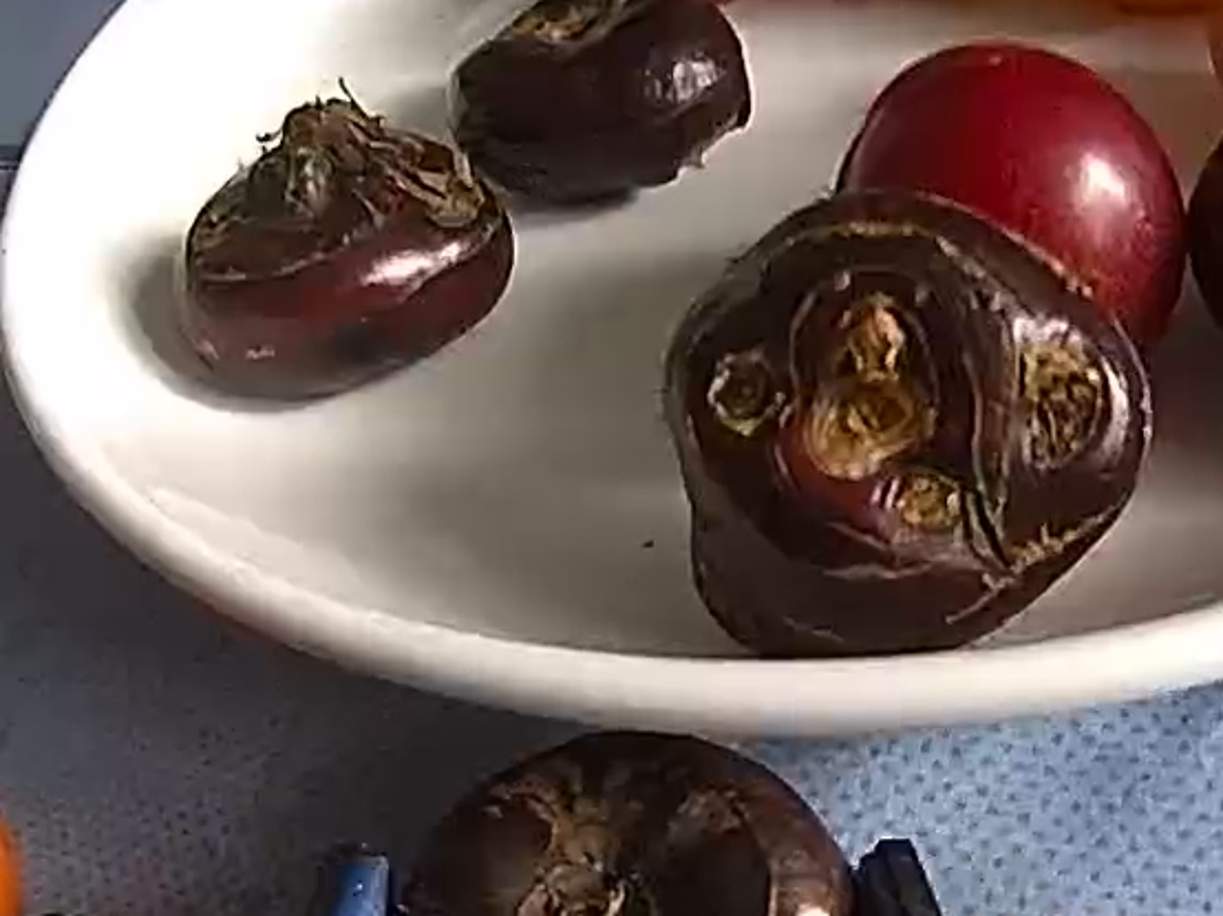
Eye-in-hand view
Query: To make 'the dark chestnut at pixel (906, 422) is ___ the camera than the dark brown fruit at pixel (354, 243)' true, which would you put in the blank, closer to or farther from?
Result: closer to
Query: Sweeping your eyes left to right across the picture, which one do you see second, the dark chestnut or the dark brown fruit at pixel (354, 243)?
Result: the dark chestnut
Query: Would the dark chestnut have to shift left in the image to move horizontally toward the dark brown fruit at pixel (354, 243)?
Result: yes
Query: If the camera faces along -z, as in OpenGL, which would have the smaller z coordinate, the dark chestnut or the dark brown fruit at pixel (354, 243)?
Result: the dark brown fruit
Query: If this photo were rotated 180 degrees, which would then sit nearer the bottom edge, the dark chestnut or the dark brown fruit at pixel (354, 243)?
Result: the dark brown fruit
